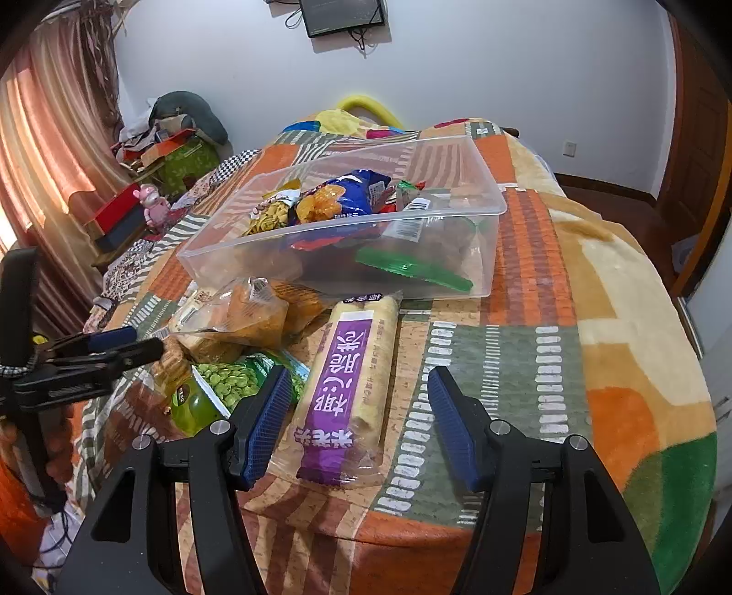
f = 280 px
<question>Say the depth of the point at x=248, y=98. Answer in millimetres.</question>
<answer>1255 millimetres, roughly.</answer>
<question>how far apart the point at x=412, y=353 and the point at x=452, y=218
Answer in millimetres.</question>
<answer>82 millimetres or so.</answer>
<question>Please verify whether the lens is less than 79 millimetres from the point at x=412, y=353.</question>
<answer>Nope.</answer>
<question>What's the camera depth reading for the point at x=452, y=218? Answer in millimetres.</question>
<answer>The camera is 140 millimetres from the point at x=452, y=218.</answer>
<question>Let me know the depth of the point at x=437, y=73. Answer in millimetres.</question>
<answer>Roughly 1037 millimetres from the viewpoint.</answer>
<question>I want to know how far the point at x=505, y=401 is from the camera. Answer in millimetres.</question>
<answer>Approximately 128 millimetres.</answer>
